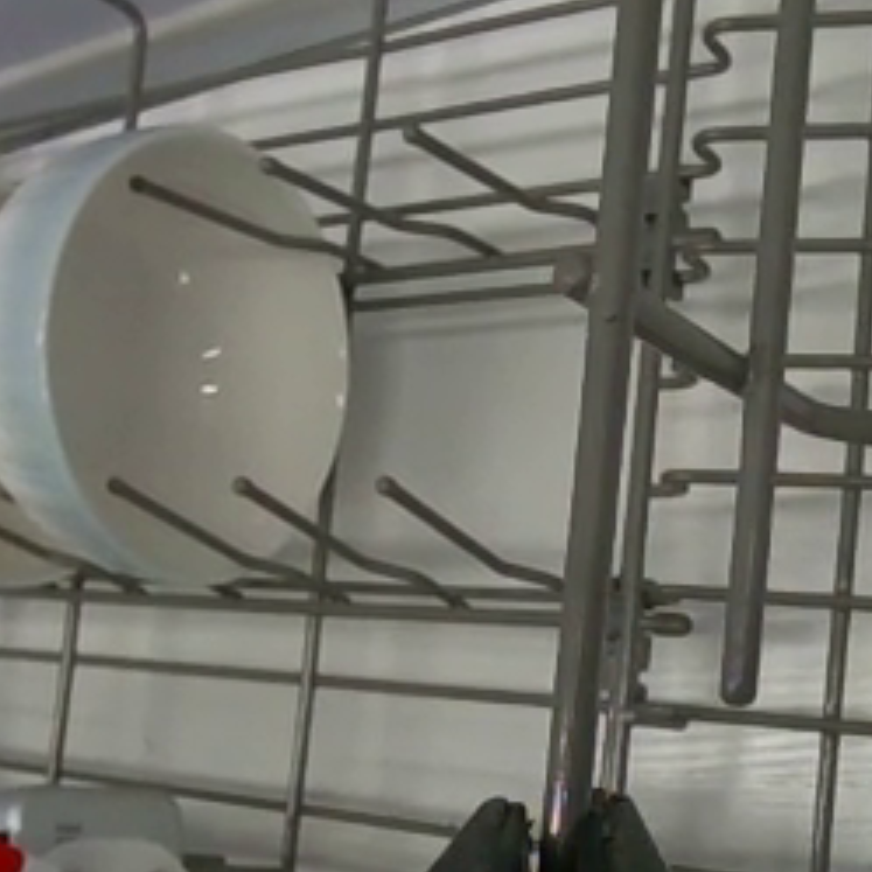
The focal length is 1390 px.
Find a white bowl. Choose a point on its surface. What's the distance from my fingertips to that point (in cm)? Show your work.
Where the fingertips would meet: at (560, 822), depth ≈ 14.9 cm
White bowl: at (155, 351), depth ≈ 35.6 cm
Ahead = object depth − fingertip depth = 35.6 − 14.9 = 20.7 cm
Right of the fingertips ≈ -11.2 cm
Down from the fingertips ≈ -9.4 cm
Total distance = √(ahead² + right² + down²) = √(20.7² + (-11.2)² + (-9.4)²) = 25.3 cm
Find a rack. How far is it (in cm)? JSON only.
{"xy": [684, 267], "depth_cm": 36.9}
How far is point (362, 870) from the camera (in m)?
0.414
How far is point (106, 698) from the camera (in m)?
0.477
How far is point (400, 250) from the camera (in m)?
0.428
